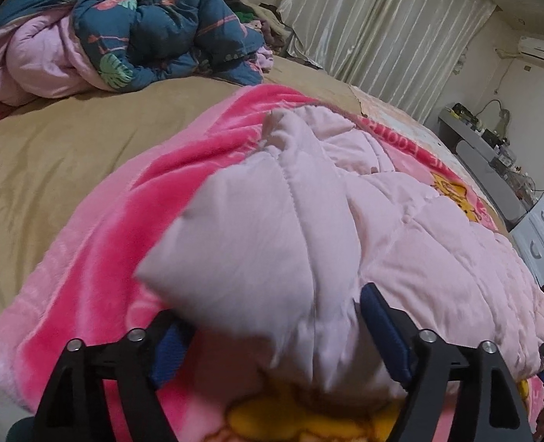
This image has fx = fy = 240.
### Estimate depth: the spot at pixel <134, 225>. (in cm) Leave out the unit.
18.3

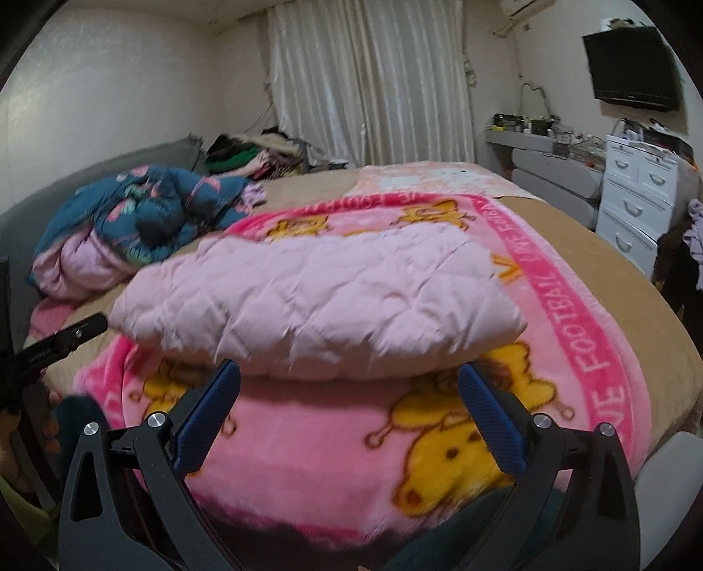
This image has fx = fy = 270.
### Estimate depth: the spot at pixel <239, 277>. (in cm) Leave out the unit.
32.2

